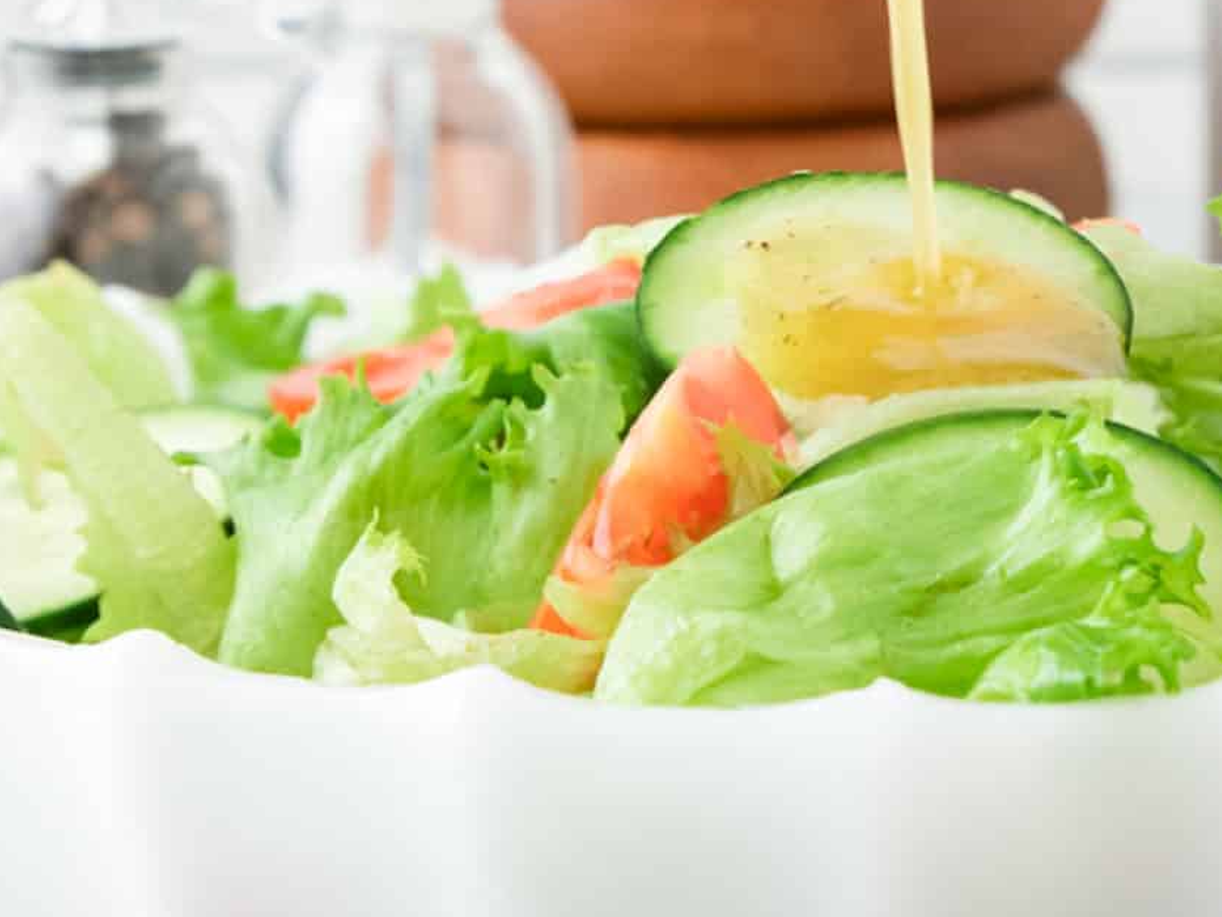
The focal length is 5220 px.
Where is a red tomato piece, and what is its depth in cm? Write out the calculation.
Pixel: (443, 343)
Edge pixels: (274, 404), (642, 271)
Span in pixels = sqrt((642 - 274)**2 + (404 - 271)**2) = 391 px
Real span ~ 5.6 cm
Distance from the camera = focal length * real span / span in pixels = 5220 * 5.6 / 391 = 74.8 cm
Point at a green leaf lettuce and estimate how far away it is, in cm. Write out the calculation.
Pixel: (931, 585)
Edge pixels: (623, 620), (1196, 554)
Span in pixels = sqrt((1196 - 623)**2 + (620 - 554)**2) = 577 px
Real span ~ 7.1 cm
Distance from the camera = focal length * real span / span in pixels = 5220 * 7.1 / 577 = 64.2 cm
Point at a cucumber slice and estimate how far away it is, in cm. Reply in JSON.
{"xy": [1166, 508], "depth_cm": 65.6}
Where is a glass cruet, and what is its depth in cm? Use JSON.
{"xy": [430, 36], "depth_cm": 110.3}
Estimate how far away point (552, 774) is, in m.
0.611
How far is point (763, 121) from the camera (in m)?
1.128
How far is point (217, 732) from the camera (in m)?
0.623
